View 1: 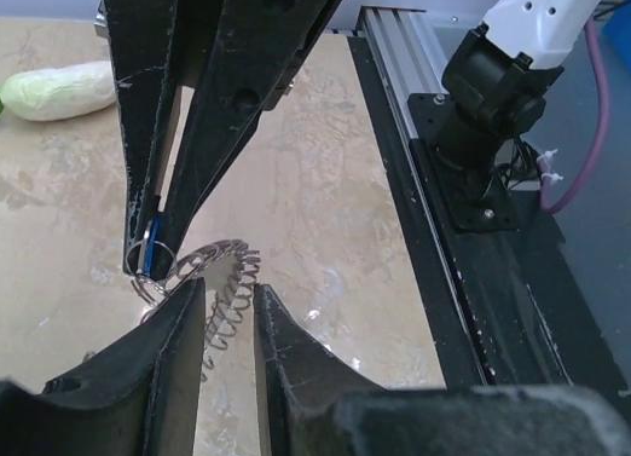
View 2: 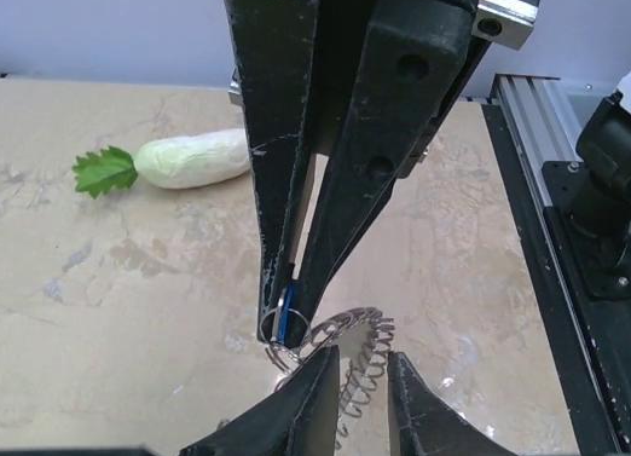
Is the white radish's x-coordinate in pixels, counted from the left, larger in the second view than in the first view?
Yes

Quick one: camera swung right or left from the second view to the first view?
Right

